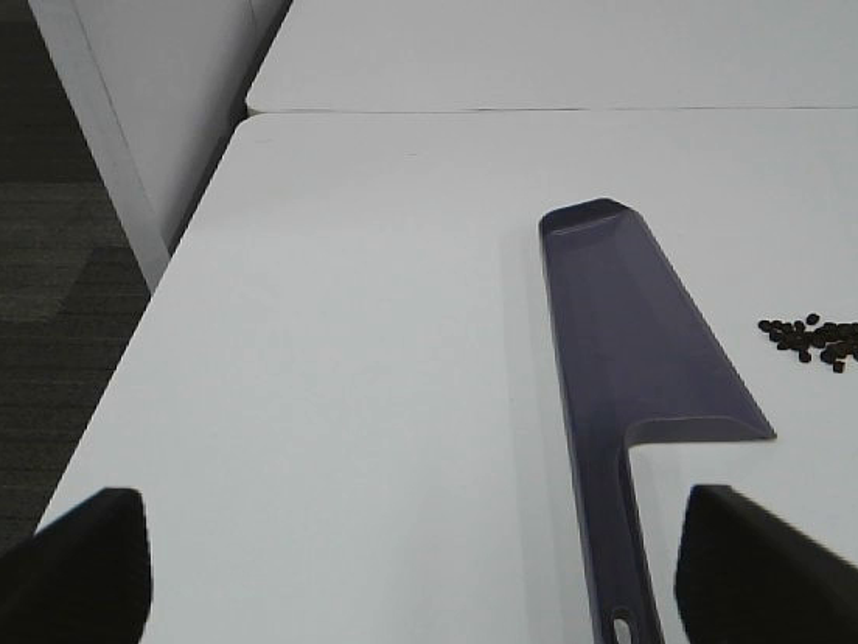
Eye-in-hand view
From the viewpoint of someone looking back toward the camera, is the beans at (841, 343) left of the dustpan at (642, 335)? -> Yes.
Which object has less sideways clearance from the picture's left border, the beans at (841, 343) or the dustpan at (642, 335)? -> The dustpan.
